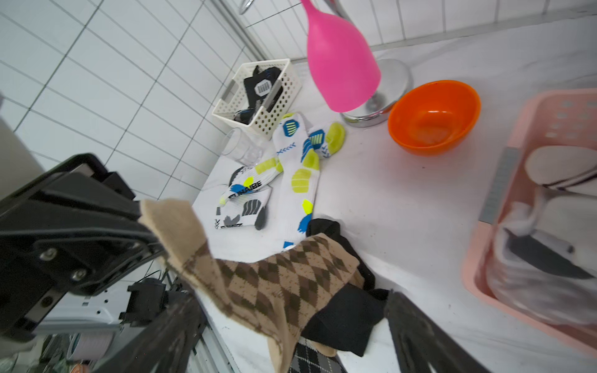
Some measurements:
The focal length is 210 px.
**Question:** fingertips—the hanging pink goblet located at (340, 61) distance?
**Answer:** 0.257 m.

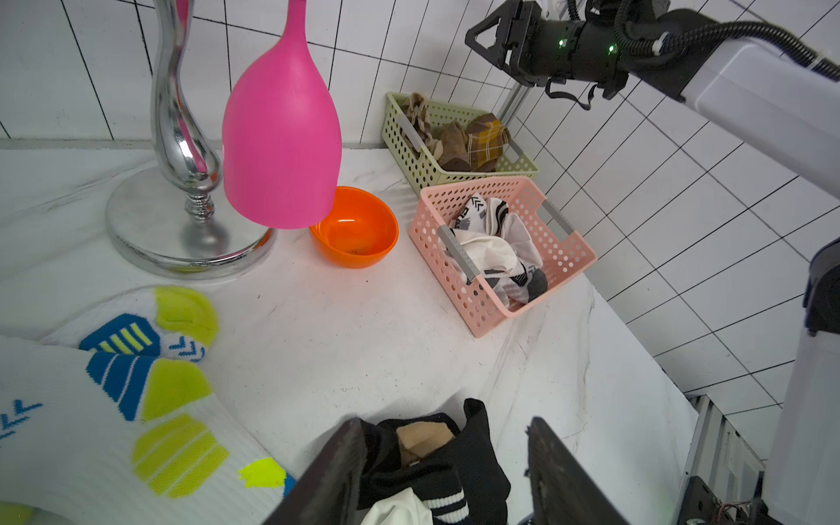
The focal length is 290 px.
**Question:** fingertips—the shiny chrome rack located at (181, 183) distance?
**Answer:** 0.321 m.

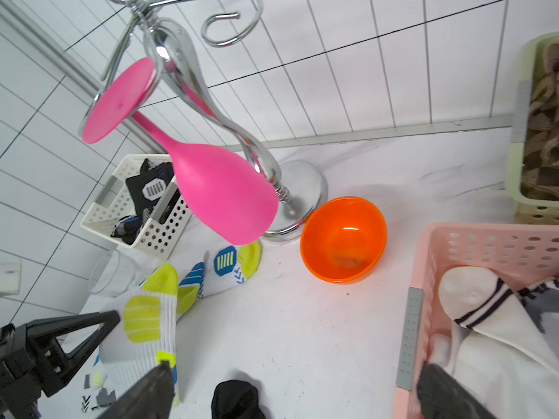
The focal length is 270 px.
**Question:** fingertips—the green basket located at (517, 163) distance?
**Answer:** 0.286 m.

